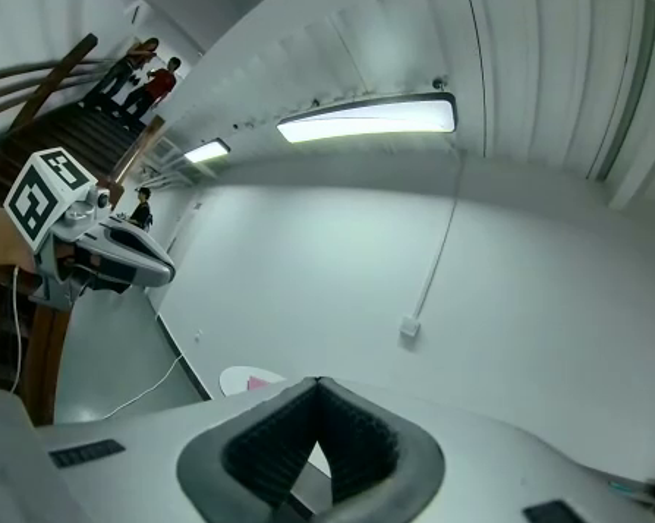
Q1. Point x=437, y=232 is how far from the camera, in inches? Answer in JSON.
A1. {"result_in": 48.2}

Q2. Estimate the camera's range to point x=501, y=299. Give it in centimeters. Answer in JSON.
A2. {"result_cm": 91.7}

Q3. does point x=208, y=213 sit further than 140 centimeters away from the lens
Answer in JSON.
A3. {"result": true}

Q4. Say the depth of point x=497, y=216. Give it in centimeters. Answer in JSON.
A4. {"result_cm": 107.8}

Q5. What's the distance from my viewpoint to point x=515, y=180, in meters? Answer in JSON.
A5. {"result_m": 1.089}

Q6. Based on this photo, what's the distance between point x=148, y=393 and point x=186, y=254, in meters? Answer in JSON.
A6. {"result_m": 1.856}

